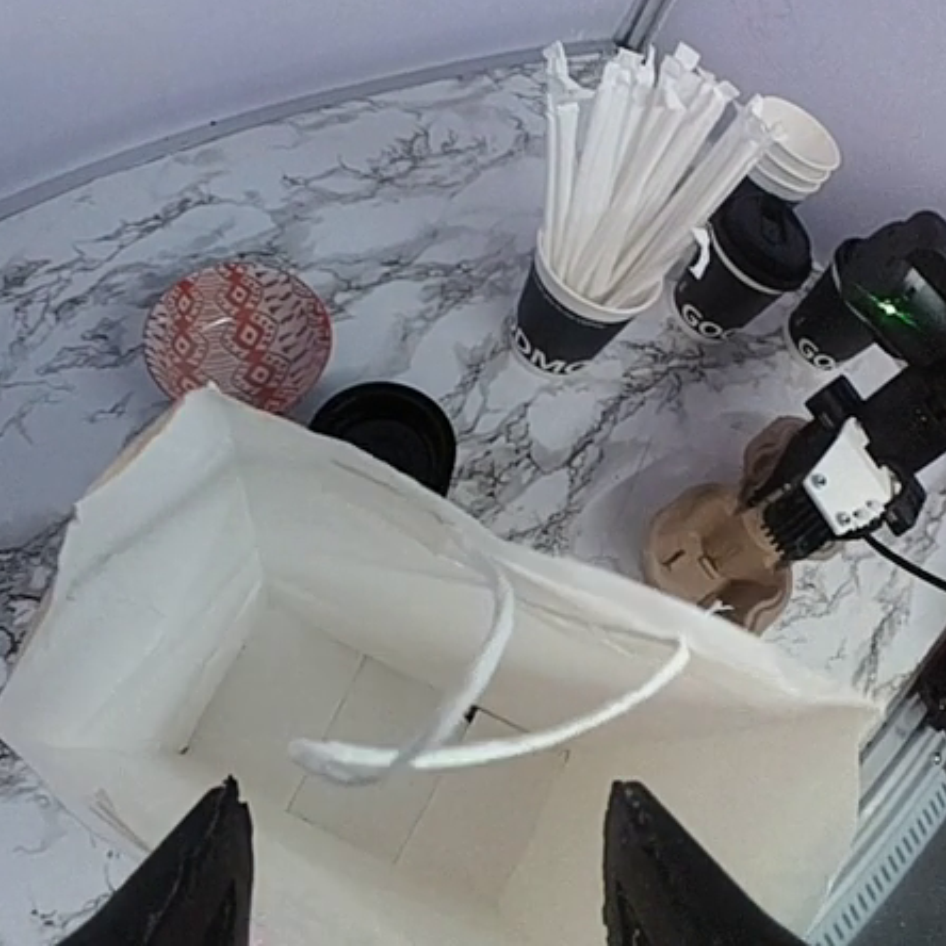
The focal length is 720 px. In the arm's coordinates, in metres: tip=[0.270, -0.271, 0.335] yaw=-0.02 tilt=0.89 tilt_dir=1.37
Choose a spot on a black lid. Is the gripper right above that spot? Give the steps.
Black lid: at (399, 425)
Spot straight below the gripper: (311, 779)
Offset right in the picture ≈ 0.048 m
Offset up in the picture ≈ 0.216 m
Picture right, in the arm's axes = (cos(yaw), sin(yaw)) = (cos(-0.02), sin(-0.02)) = (1.000, -0.020)
Picture up, in the arm's axes = (-sin(yaw), cos(yaw)) = (0.020, 1.000)
Move = offset right * picture right + offset up * picture up = 0.048 * (1.000, -0.020) + 0.216 * (0.020, 1.000) = (0.052, 0.215) m
New position = tip + move = (0.270, -0.271) + (0.052, 0.215) = (0.322, -0.056) m
Length of the move = sqrt(0.052^2 + 0.215^2) = 0.221 m
Lined up (within 0.02 m)? 0.221 >= 0.02, so no
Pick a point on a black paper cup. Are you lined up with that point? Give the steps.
Black paper cup: at (561, 329)
Spot straight below the gripper: (311, 779)
Offset right in the picture ≈ 0.149 m
Offset up in the picture ≈ 0.275 m
Picture right, in the arm's axes = (cos(yaw), sin(yaw)) = (cos(-0.02), sin(-0.02)) = (1.000, -0.020)
Picture up, in the arm's axes = (-sin(yaw), cos(yaw)) = (0.020, 1.000)
Move = offset right * picture right + offset up * picture up = 0.149 * (1.000, -0.020) + 0.275 * (0.020, 1.000) = (0.154, 0.272) m
New position = tip + move = (0.270, -0.271) + (0.154, 0.272) = (0.424, 0.001) m
Length of the move = sqrt(0.154^2 + 0.272^2) = 0.313 m
Lined up (within 0.02 m)? 0.313 >= 0.02, so no
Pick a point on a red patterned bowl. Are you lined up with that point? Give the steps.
Red patterned bowl: at (239, 327)
Spot straight below the gripper: (311, 779)
Offset right in the picture ≈ -0.062 m
Offset up in the picture ≈ 0.290 m
Picture right, in the arm's axes = (cos(yaw), sin(yaw)) = (cos(-0.02), sin(-0.02)) = (1.000, -0.020)
Picture up, in the arm's axes = (-sin(yaw), cos(yaw)) = (0.020, 1.000)
Move = offset right * picture right + offset up * picture up = -0.062 * (1.000, -0.020) + 0.290 * (0.020, 1.000) = (-0.056, 0.291) m
New position = tip + move = (0.270, -0.271) + (-0.056, 0.291) = (0.214, 0.020) m
Length of the move = sqrt((-0.056)^2 + 0.291^2) = 0.296 m
Lined up (within 0.02 m)? 0.296 >= 0.02, so no
